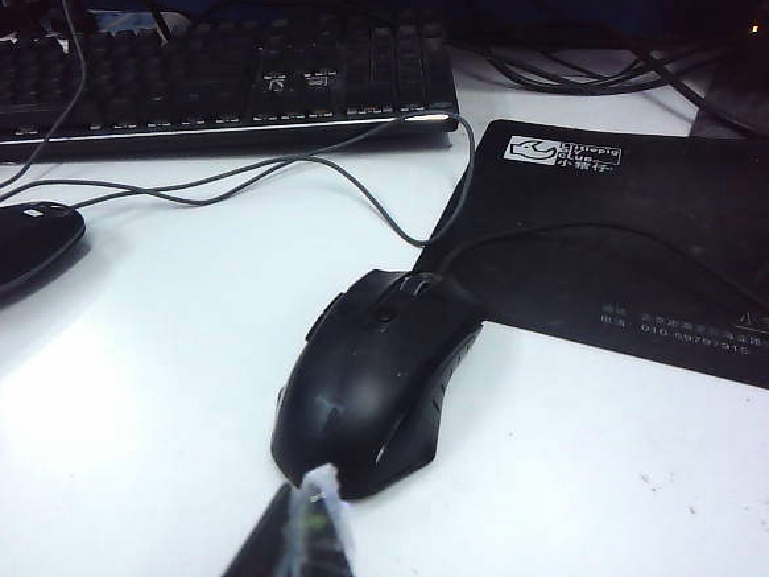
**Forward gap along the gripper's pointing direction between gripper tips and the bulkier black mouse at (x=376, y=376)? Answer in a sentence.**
Moving straight along its axis, the tool tip reaches the level of the bulkier black mouse at (x=376, y=376) after 0.105 meters.

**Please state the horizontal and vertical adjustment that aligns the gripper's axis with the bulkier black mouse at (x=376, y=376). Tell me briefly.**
Go 0.015 meters to the right and 0.073 meters down.

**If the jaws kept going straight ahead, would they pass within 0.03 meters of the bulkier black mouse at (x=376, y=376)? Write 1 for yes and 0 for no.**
0

